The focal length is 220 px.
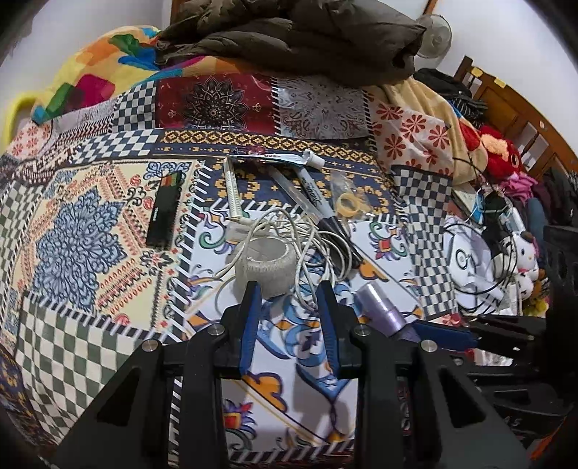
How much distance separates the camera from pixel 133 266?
0.469 ft

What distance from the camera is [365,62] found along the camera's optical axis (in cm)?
23.4

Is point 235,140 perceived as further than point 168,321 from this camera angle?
Yes

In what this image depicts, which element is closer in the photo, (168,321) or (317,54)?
(168,321)

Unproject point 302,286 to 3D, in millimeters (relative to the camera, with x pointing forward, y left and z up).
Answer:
(165, -10, -39)

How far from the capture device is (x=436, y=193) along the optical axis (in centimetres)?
31.3

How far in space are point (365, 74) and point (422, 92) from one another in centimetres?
25.2

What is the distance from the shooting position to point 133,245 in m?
0.152

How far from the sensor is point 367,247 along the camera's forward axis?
0.196m

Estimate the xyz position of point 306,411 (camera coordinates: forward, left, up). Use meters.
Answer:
(0.115, -0.012, -0.119)

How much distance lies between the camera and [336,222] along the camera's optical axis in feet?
0.628

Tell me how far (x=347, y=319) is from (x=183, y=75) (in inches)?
15.17

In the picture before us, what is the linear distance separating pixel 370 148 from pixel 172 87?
1.125 feet

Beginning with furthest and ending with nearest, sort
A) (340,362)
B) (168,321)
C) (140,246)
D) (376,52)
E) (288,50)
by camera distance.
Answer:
(288,50) → (376,52) → (140,246) → (168,321) → (340,362)

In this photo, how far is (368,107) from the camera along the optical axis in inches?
12.48

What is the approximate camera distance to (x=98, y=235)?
0.480ft

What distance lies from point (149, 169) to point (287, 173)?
148mm

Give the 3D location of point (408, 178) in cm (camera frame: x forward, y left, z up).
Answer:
(30.2, -18.4, 8.7)

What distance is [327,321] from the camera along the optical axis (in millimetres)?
89

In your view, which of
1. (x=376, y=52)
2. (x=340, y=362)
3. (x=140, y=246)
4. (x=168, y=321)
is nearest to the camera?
(x=340, y=362)

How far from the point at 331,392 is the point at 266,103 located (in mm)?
363

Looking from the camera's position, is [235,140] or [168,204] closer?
[168,204]

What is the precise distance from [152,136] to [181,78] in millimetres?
129
